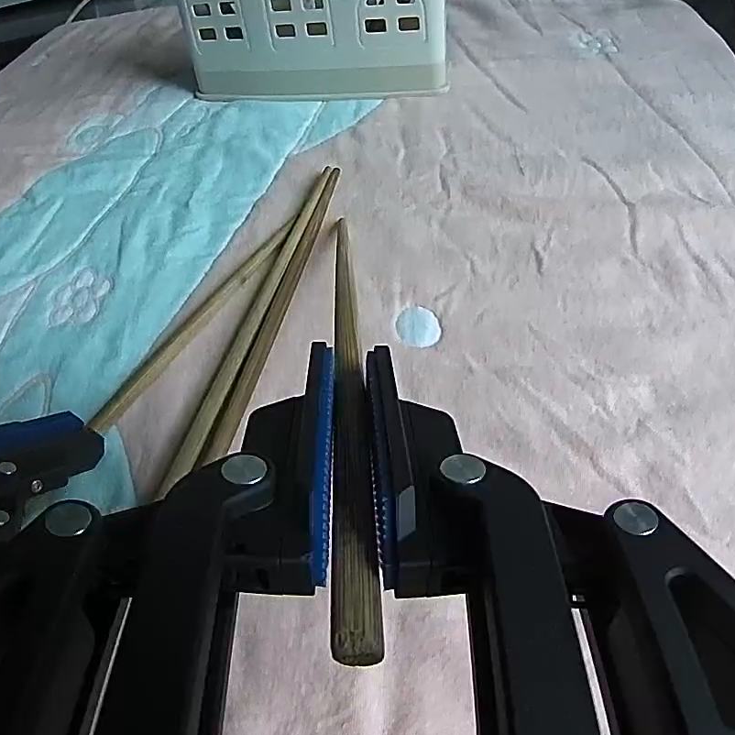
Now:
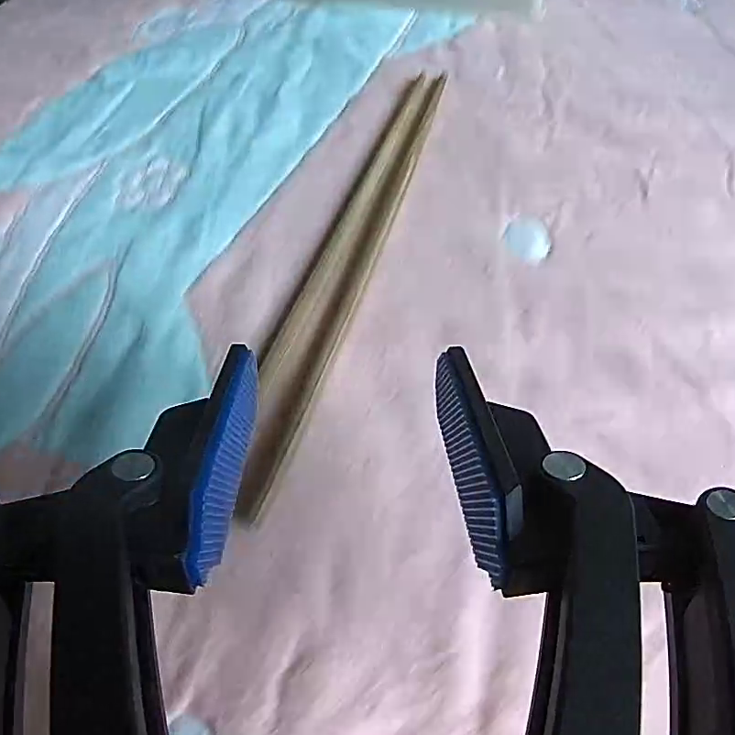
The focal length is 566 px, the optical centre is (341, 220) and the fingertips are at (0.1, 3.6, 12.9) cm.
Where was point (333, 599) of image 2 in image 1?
[245, 665]
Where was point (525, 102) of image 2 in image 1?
[423, 183]
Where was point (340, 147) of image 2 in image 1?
[246, 249]
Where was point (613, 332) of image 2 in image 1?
[502, 408]
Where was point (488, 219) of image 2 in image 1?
[381, 310]
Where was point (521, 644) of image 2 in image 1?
[417, 700]
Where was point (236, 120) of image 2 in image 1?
[152, 231]
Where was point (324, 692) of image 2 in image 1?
out of view
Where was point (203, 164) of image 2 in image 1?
[123, 277]
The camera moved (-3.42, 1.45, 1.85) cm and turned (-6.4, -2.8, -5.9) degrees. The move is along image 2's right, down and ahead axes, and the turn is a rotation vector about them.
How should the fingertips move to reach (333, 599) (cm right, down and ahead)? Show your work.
Same point in image 1: (245, 665)
Lens distortion: too large to triangulate
Estimated depth: about 13.3 cm
Right of the camera: about -0.2 cm
Down from the camera: about 10.6 cm
From the fingertips = (right, down, depth) - fingertips = (-0.2, 10.6, 13.3) - (0.1, 3.6, 12.9) = (-0.3, 7.0, 0.4) cm
Would closing now pinch that exact spot? no
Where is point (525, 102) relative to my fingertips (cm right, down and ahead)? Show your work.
Same point in image 1: (423, 183)
Lens distortion: too large to triangulate
Estimated depth: about 28.3 cm
Right of the camera: about 9.7 cm
Down from the camera: about -6.3 cm
From the fingertips = (right, down, depth) - fingertips = (9.7, -6.3, 28.3) - (0.1, 3.6, 12.9) = (9.6, -9.9, 15.4) cm
Would closing now pinch that exact spot? no
